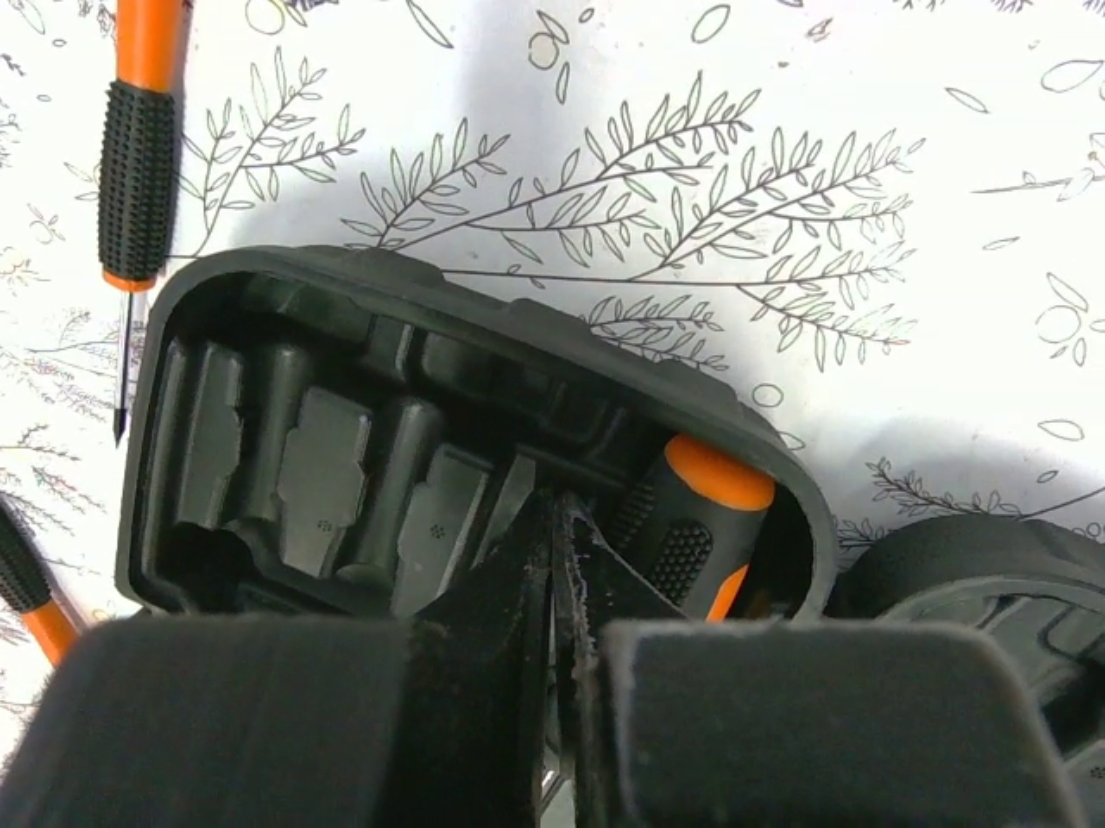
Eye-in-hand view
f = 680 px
<question>If you listed the objects in the order a Hebrew reader scans a line, which comes first, the black ribbed handle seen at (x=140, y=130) or the orange-handled driver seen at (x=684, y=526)?</question>
<answer>the orange-handled driver</answer>
<question>In OpenGL-style texture coordinates with v = 0 at the bottom of the image, which has the smaller v, the black ribbed handle or the orange-handled driver?</question>
<answer>the orange-handled driver</answer>
<question>A person stands opposite the camera, facing it. Is 'reach left from the orange-handled driver' the right advice for getting the black ribbed handle?</question>
<answer>no</answer>
<question>Rotate this image 180 degrees: would the black ribbed handle then appear higher than the orange-handled driver?</question>
<answer>no</answer>
